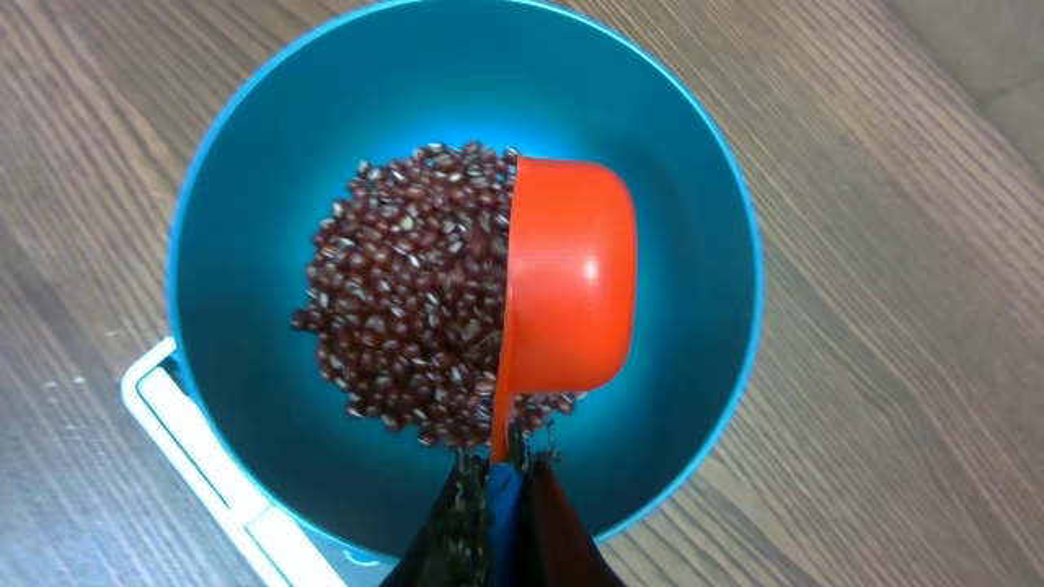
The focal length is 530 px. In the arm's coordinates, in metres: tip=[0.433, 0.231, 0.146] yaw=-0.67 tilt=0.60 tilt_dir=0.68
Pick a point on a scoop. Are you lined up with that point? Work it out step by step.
Scoop: at (575, 233)
Where the gripper would land if it went straight down: (478, 429)
Offset right in the picture ≈ 0.014 m
Offset up in the picture ≈ 0.051 m
Picture right, in the arm's axes = (cos(yaw), sin(yaw)) = (cos(-0.67), sin(-0.67)) = (0.784, -0.621)
Picture up, in the arm's axes = (-sin(yaw), cos(yaw)) = (0.621, 0.784)
Move = offset right × picture right + offset up × picture up = 0.014 × (0.784, -0.621) + 0.051 × (0.621, 0.784) = (0.043, 0.031) m
Goal = tip + move = (0.433, 0.231) + (0.043, 0.031) = (0.476, 0.262) m
Length of the move = √(0.043² + 0.031²) = 0.053 m
Lined up (within 0.02 m)? 0.053 ≥ 0.02, so no
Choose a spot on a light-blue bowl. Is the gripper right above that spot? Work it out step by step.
Light-blue bowl: at (501, 72)
Where the gripper would land if it went straight down: (478, 429)
Offset right in the picture ≈ 0.005 m
Offset up in the picture ≈ 0.126 m
Picture right, in the arm's axes = (cos(yaw), sin(yaw)) = (cos(-0.67), sin(-0.67)) = (0.784, -0.621)
Picture up, in the arm's axes = (-sin(yaw), cos(yaw)) = (0.621, 0.784)
Move = offset right × picture right + offset up × picture up = 0.005 × (0.784, -0.621) + 0.126 × (0.621, 0.784) = (0.082, 0.096) m
Goal = tip + move = (0.433, 0.231) + (0.082, 0.096) = (0.515, 0.327) m
Length of the move = √(0.082² + 0.096²) = 0.126 m
Lined up (within 0.02 m)? 0.126 ≥ 0.02, so no
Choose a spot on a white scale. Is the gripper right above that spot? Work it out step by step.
White scale: at (296, 560)
Where the gripper would land if it went straight down: (478, 429)
Offset right in the picture ≈ -0.070 m
Offset up in the picture ≈ -0.053 m
Picture right, in the arm's axes = (cos(yaw), sin(yaw)) = (cos(-0.67), sin(-0.67)) = (0.784, -0.621)
Picture up, in the arm's axes = (-sin(yaw), cos(yaw)) = (0.621, 0.784)
Move = offset right × picture right + offset up × picture up = -0.070 × (0.784, -0.621) + (-0.053) × (0.621, 0.784) = (-0.088, 0.002) m
Goal = tip + move = (0.433, 0.231) + (-0.088, 0.002) = (0.345, 0.233) m
Length of the move = √((-0.088)² + 0.002²) = 0.088 m
Lined up (within 0.02 m)? 0.088 ≥ 0.02, so no
